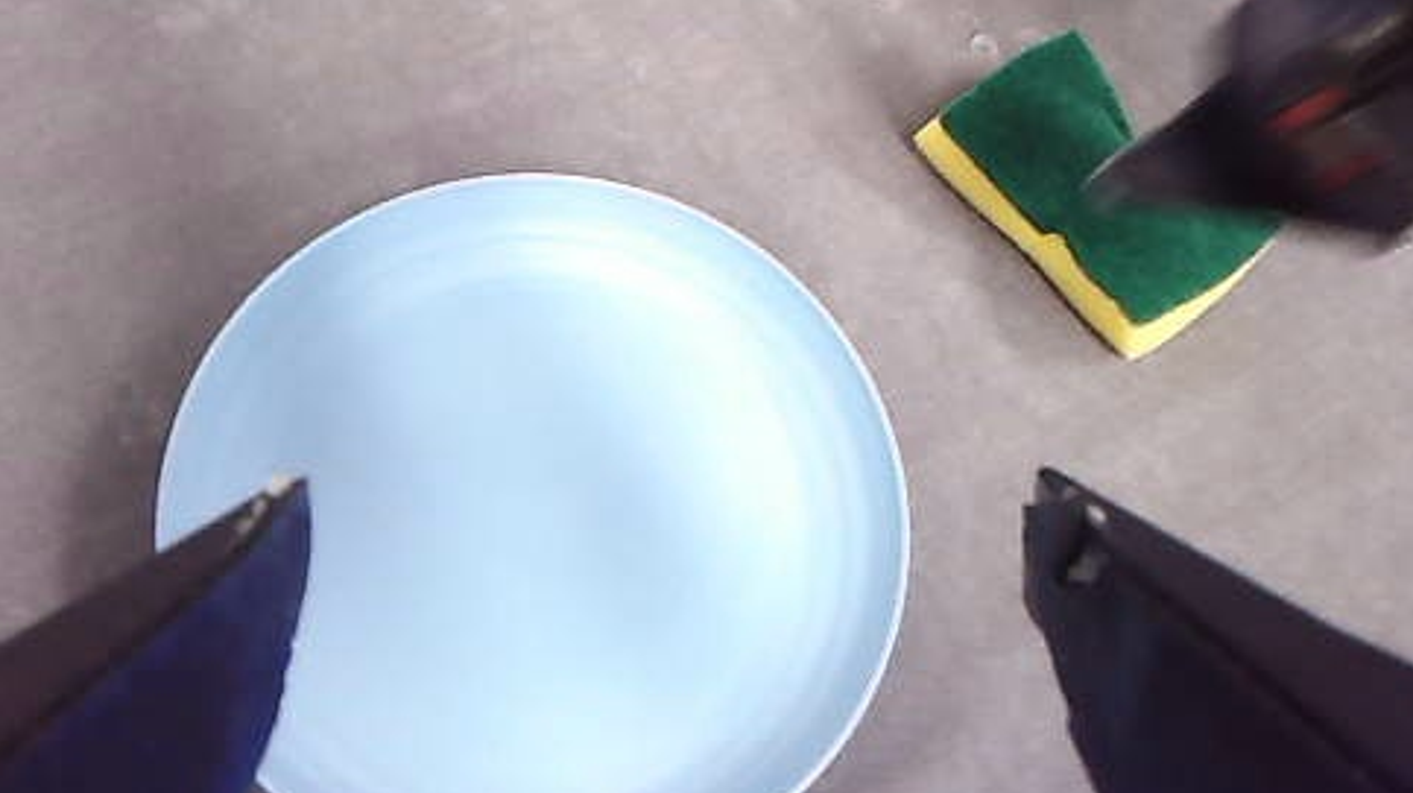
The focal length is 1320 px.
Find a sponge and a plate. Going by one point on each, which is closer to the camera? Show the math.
Sponge: at (1013, 144), depth ≈ 43.6 cm
Plate: at (592, 440), depth ≈ 39.2 cm
Comparison: 39.2 < 43.6
Closer to the camera: plate
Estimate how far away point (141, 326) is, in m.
0.39
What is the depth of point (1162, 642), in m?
0.09
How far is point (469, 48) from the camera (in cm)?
46.2
